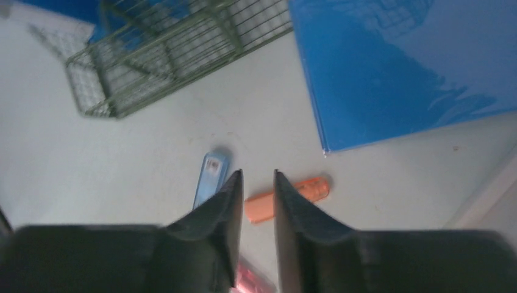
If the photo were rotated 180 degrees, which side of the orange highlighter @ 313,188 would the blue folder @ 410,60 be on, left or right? left
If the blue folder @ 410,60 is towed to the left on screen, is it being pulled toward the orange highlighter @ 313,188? yes
